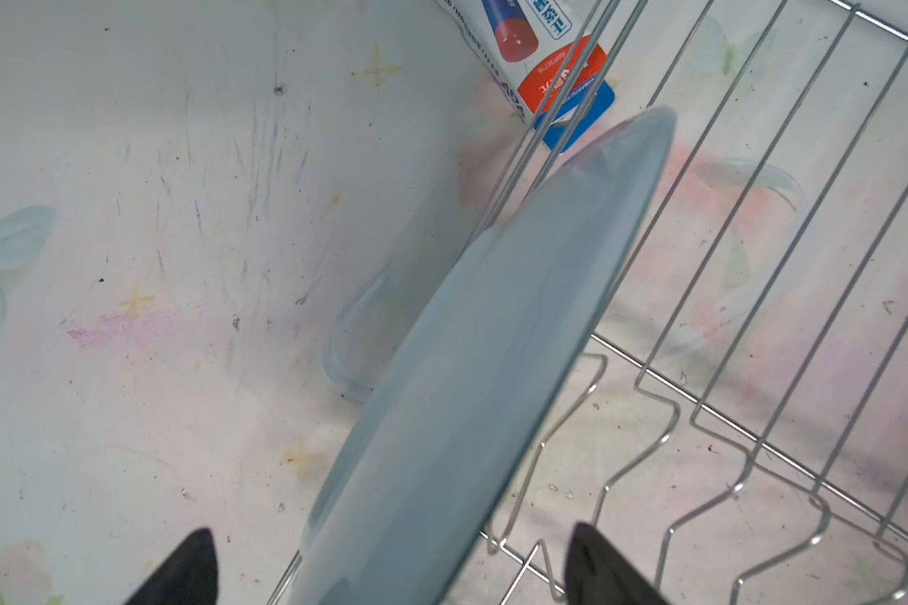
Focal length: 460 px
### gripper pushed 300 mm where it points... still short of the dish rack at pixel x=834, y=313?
No

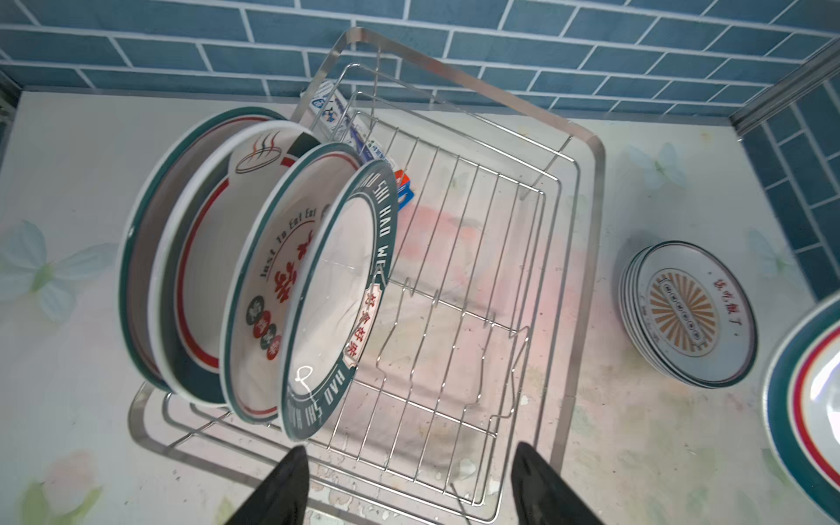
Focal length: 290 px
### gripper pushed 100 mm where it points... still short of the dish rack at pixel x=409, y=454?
Yes

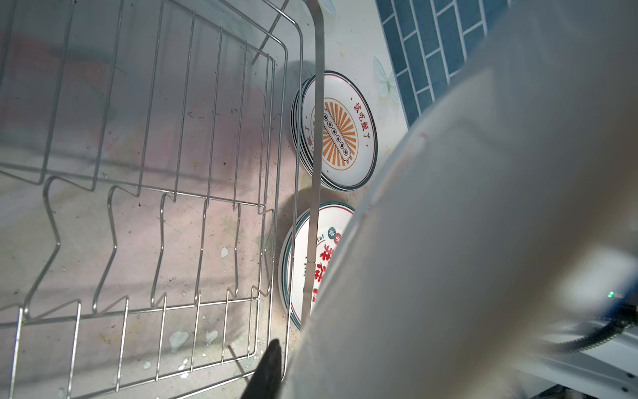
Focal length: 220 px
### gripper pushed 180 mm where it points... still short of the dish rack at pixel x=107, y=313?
No

